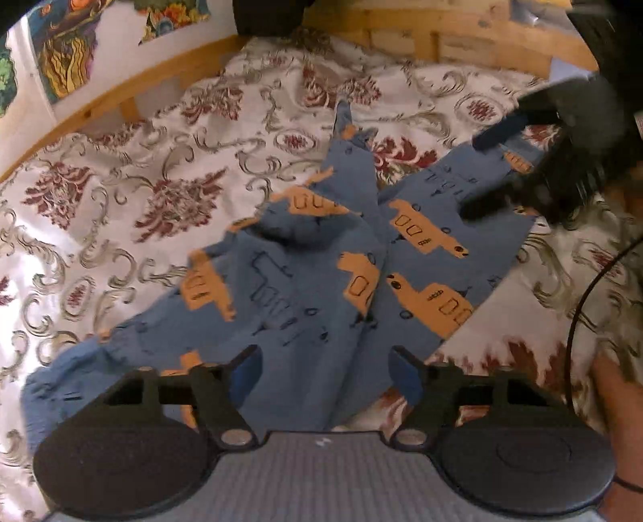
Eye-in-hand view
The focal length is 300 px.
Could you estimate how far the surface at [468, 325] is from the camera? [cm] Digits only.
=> 20.7
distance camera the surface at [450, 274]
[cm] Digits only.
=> 23.8
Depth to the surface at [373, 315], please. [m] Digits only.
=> 0.223
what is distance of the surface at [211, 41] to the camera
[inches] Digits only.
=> 25.0
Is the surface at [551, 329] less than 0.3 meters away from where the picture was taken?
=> Yes.
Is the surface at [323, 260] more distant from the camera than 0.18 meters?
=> Yes.
